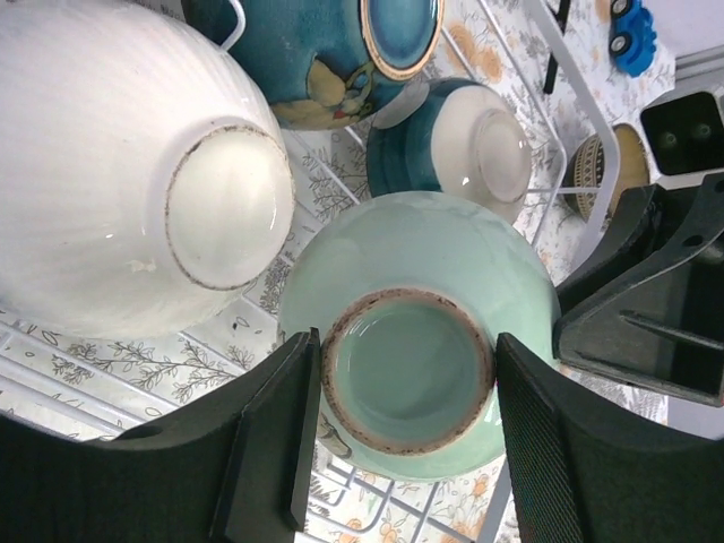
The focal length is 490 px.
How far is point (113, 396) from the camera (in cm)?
22.8
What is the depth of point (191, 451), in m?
0.061
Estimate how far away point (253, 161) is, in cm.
15.5
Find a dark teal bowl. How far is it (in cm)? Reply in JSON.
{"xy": [330, 53], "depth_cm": 19.3}
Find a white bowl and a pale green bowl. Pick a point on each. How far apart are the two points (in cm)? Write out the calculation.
White bowl: at (114, 178), depth ≈ 13.0 cm
Pale green bowl: at (417, 277), depth ≈ 14.7 cm
Difference across the image ≈ 8.6 cm
Depth difference = 14.7 - 13.0 = 1.7 cm
Straight-line distance = sqrt(difference across the image^2 + depth difference^2) = sqrt(8.6^2 + 1.7^2) = 8.8 cm
